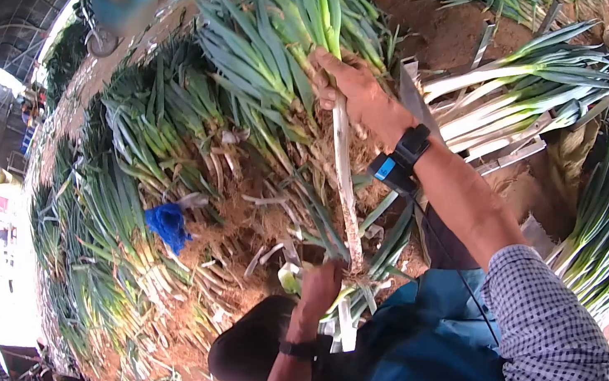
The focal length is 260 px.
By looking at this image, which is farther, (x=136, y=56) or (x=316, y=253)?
(x=136, y=56)

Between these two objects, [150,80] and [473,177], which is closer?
[473,177]

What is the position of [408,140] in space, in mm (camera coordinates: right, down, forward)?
(138, -66, 316)

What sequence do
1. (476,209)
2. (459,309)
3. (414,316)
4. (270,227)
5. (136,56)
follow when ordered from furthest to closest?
(136,56), (270,227), (414,316), (459,309), (476,209)

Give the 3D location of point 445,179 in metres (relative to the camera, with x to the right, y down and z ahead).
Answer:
(0.180, -0.013, 0.294)

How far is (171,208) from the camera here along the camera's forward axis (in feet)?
2.37

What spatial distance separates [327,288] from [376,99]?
33.7 cm

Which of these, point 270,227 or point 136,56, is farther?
point 136,56

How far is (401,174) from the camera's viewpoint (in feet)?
1.10

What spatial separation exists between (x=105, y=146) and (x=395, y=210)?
122.2 cm

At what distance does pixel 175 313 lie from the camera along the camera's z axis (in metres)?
0.84

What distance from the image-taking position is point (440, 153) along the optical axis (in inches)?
11.75

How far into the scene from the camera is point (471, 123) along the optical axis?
1.929 feet

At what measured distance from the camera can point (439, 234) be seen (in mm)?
362

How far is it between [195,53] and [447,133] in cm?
101.1

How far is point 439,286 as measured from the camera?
38.6 cm

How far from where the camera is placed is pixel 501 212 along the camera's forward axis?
0.831 feet

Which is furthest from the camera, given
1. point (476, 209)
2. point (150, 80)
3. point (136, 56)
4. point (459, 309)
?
point (136, 56)

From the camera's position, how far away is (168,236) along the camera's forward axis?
27.42 inches

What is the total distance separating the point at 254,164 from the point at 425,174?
60.2cm

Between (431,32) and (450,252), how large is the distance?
1044mm

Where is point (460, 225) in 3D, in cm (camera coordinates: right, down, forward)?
(20.1, 4.7, 28.6)

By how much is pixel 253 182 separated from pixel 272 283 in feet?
1.14
